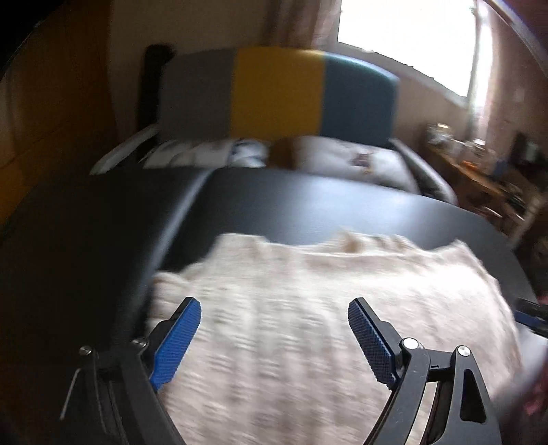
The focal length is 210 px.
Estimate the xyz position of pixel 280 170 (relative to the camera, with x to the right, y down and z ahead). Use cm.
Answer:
(1.8, -14.3, 42.5)

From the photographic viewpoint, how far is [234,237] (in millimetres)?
233

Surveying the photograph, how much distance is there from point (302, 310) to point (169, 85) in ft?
3.58

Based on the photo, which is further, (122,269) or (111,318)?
(122,269)

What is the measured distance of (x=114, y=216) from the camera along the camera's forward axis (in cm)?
29.5

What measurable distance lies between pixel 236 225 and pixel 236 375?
203mm

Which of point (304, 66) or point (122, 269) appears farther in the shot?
point (304, 66)

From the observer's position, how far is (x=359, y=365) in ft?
0.48

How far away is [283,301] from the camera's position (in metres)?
0.19

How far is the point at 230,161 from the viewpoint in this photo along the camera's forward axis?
0.67m

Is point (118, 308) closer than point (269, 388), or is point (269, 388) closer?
point (269, 388)

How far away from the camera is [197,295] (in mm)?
178

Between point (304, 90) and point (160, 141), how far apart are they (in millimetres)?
730

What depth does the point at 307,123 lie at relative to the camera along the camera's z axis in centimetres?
81.9

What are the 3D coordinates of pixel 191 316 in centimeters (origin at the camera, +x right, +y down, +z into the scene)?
(-4.6, 4.4, 10.9)

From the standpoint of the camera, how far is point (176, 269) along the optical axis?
0.24 meters

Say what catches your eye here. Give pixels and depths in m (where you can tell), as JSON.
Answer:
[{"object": "black padded table", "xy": [308, 208], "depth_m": 0.337}, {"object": "cream knitted sweater", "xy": [308, 308], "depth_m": 0.189}, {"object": "cluttered wooden shelf", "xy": [480, 178]}]

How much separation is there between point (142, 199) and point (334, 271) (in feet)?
1.12
